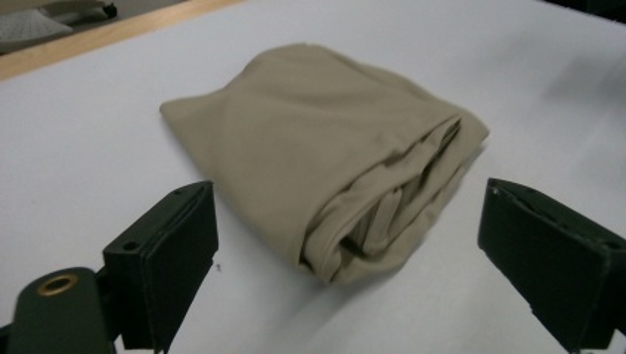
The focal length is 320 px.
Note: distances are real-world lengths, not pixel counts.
* **line length point column 479, row 36 to point column 427, row 118:** 212 mm
* **point column 56, row 149 depth estimate:** 222 mm
* **farthest of point column 440, row 301 and point column 561, row 62:** point column 561, row 62
* **measured depth of point column 479, row 36:** 339 mm
* **point column 427, row 118 distance from lens:** 195 mm
